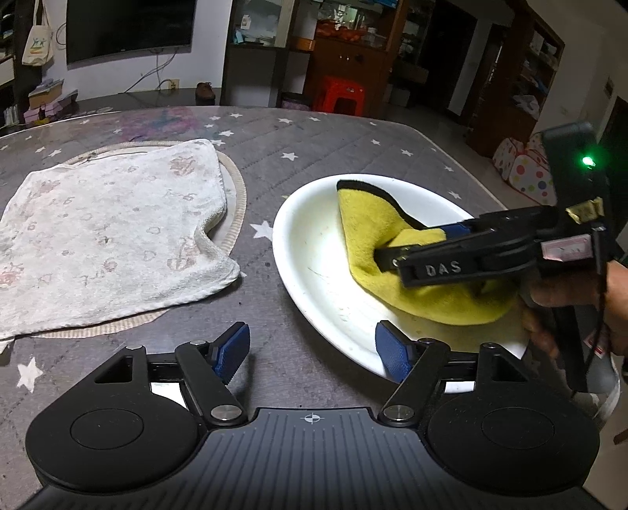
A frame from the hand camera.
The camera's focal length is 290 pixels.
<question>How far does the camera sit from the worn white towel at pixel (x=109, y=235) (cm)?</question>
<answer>The depth is 22.0 cm.</answer>
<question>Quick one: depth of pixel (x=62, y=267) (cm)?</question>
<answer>About 18.3 cm from the camera.</answer>
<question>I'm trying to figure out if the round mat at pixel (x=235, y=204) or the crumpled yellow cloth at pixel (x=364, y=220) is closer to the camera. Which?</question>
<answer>Pretty sure it's the crumpled yellow cloth.</answer>
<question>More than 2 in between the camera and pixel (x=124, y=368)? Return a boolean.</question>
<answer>True</answer>
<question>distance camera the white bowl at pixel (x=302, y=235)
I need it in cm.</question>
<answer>22.7 cm.</answer>
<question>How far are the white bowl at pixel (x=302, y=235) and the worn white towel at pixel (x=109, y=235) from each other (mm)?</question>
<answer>approx 176 mm</answer>
